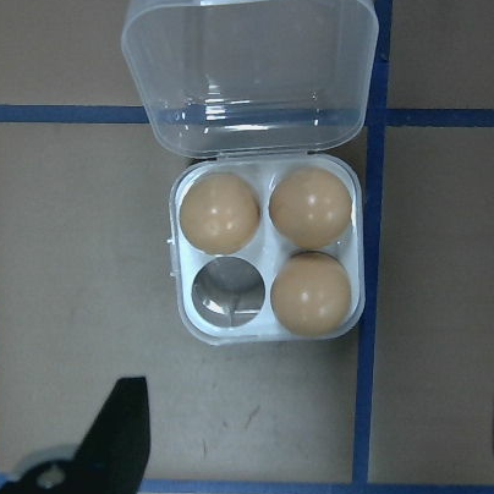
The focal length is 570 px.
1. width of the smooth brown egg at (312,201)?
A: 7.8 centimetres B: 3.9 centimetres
B
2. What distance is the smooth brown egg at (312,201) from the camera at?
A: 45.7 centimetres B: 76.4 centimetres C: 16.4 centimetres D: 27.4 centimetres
D
